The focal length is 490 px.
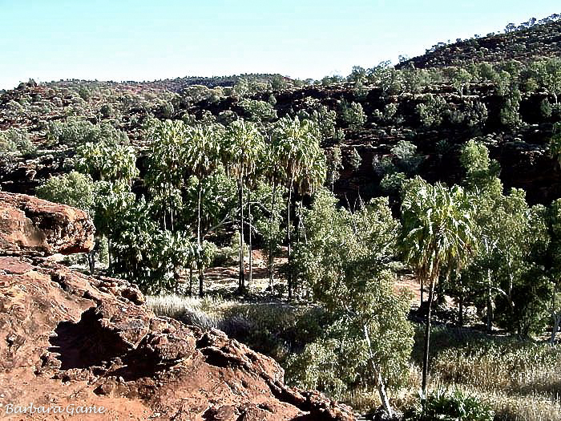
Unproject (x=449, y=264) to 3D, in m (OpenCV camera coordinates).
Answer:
(5.49, 1.75, 15.91)

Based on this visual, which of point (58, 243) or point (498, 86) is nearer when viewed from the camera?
point (58, 243)

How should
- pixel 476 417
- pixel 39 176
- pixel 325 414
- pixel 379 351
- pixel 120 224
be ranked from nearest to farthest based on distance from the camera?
pixel 325 414 < pixel 476 417 < pixel 379 351 < pixel 120 224 < pixel 39 176

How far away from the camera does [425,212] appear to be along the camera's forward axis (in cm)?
1507

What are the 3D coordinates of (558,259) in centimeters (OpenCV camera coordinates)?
(1142, 201, 2011)

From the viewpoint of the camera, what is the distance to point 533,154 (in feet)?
167

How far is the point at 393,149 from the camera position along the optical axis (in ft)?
194

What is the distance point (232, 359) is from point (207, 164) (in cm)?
2213

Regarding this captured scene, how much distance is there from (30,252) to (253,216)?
27.2m

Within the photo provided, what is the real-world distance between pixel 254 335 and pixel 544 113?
51.6 m

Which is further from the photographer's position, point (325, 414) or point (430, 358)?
point (430, 358)

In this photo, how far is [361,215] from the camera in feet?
58.0

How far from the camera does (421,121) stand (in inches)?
2665

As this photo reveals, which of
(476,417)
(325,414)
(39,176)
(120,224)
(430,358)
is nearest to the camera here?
(325,414)

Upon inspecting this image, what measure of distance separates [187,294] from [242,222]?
5.37 meters

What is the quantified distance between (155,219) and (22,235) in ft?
75.0

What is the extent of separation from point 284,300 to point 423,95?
5462 cm

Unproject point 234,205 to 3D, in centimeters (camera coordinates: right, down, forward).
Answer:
(-348, -36, 3694)

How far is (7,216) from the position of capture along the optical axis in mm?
10773

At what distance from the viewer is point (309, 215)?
22734mm

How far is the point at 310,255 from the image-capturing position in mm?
16172

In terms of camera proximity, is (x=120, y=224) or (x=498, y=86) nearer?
(x=120, y=224)

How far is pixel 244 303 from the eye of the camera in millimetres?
24234
